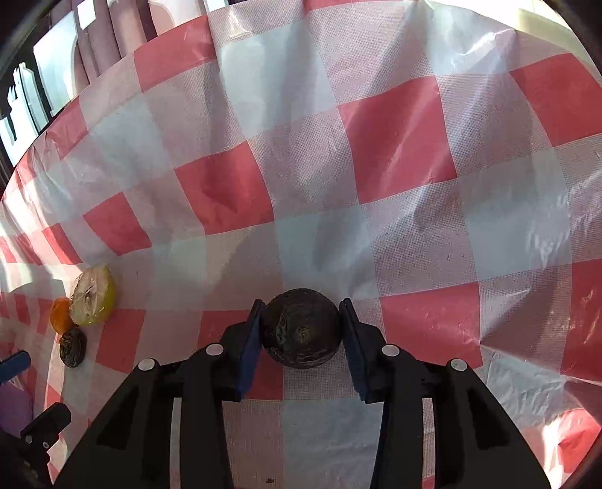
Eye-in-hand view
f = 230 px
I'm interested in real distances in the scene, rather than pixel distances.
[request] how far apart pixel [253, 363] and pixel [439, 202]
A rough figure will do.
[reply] My estimate is 5 inches.
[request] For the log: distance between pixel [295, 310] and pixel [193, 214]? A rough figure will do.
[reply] Around 4 inches, point to point.
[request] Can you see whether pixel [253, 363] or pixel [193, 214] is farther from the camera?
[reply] pixel [193, 214]
